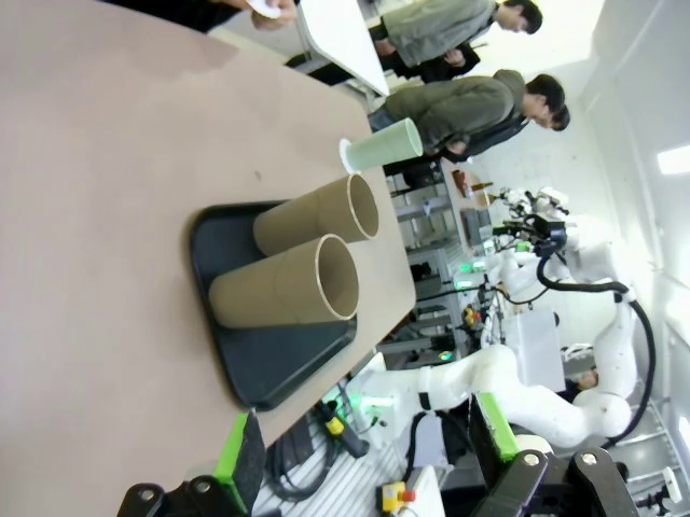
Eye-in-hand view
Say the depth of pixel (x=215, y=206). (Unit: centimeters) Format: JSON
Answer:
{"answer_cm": 43}
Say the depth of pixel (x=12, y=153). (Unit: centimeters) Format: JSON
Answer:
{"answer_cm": 24}
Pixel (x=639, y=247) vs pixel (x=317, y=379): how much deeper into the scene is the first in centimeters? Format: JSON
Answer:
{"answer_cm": 279}
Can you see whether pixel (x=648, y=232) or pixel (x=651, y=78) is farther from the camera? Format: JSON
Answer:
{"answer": "pixel (x=648, y=232)"}
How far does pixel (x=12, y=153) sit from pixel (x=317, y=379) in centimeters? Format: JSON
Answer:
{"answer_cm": 47}
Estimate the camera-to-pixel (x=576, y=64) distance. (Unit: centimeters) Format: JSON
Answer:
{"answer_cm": 351}
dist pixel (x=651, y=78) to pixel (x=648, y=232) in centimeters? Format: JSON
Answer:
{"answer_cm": 157}
